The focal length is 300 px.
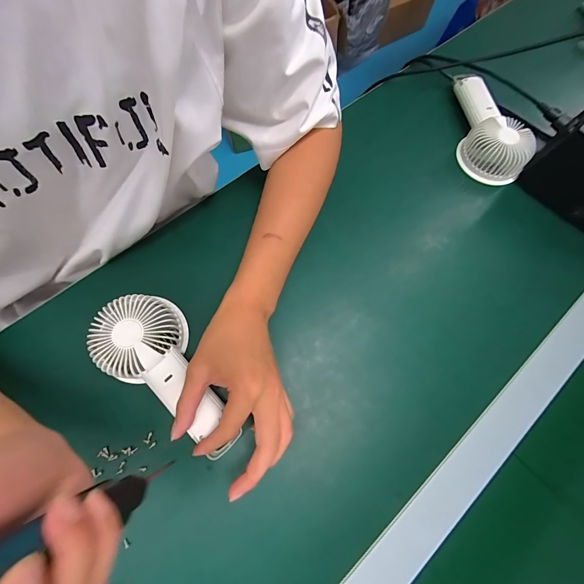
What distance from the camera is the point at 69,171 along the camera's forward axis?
25.1 centimetres

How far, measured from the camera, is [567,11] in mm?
574

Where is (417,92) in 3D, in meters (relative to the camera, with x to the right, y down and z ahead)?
(0.197, -0.312, 0.466)

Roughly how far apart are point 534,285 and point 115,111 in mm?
442

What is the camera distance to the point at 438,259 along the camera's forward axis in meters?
0.379

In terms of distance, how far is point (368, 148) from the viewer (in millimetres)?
487

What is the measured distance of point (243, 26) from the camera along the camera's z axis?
23.6cm

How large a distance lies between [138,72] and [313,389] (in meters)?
0.309

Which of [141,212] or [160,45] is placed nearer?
[160,45]

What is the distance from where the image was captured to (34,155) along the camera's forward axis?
0.718ft

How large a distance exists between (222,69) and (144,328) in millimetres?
246

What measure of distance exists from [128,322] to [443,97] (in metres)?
0.526

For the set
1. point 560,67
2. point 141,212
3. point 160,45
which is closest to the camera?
point 160,45

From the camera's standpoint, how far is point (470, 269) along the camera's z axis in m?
0.375

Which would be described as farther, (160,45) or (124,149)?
(124,149)

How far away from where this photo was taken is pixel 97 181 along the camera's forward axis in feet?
0.904

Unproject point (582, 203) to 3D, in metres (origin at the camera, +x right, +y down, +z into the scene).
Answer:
(0.371, -0.113, 0.380)

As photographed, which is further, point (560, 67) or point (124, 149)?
point (560, 67)

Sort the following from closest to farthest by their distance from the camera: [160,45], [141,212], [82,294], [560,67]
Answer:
[160,45]
[141,212]
[82,294]
[560,67]

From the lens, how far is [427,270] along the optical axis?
0.385m

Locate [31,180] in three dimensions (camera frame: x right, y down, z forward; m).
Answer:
(-0.205, -0.088, 0.234)

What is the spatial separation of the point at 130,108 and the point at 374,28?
1622 millimetres

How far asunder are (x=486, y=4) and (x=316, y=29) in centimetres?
107.3
